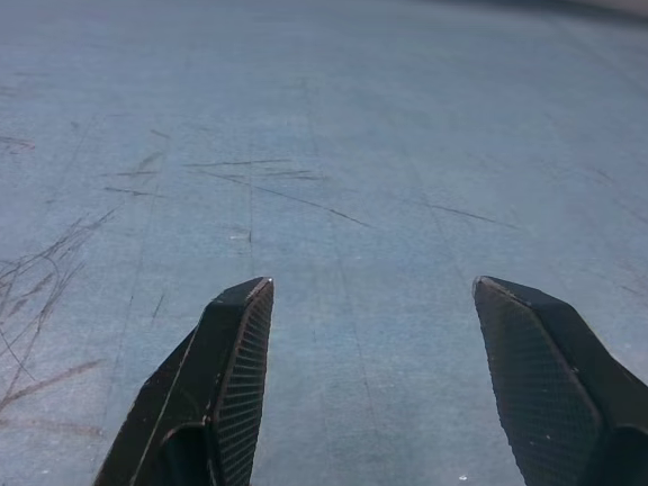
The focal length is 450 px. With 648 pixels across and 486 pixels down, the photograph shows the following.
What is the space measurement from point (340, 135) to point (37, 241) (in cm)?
14.5

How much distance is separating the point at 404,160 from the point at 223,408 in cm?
18.1

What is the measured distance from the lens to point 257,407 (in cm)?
8.1

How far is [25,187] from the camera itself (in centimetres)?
16.6

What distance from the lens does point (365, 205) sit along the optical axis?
0.193m

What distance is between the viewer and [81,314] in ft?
0.434

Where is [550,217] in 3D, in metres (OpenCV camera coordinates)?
(0.109, -0.012, 0.213)

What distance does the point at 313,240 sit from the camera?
6.79 inches

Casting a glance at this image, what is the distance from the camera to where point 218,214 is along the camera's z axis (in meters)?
0.173

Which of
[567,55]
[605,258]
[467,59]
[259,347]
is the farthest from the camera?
[567,55]

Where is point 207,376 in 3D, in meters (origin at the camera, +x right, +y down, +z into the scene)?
(-0.018, 0.020, 0.067)

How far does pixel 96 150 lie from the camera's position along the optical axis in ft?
0.619

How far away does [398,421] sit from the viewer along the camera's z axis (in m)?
0.126

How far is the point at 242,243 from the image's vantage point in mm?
164

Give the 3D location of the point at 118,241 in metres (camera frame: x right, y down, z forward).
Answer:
(-0.072, -0.001, 0.155)

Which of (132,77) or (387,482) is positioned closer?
(387,482)

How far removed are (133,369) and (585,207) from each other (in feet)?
0.720

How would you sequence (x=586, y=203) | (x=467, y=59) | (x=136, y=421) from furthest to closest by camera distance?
(x=467, y=59) > (x=586, y=203) > (x=136, y=421)

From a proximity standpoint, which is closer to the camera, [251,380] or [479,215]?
[251,380]

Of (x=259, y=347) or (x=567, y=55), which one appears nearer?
(x=259, y=347)

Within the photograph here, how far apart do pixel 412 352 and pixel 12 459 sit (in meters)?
0.110

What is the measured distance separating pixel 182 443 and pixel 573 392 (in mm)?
57

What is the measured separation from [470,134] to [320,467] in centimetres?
20.7
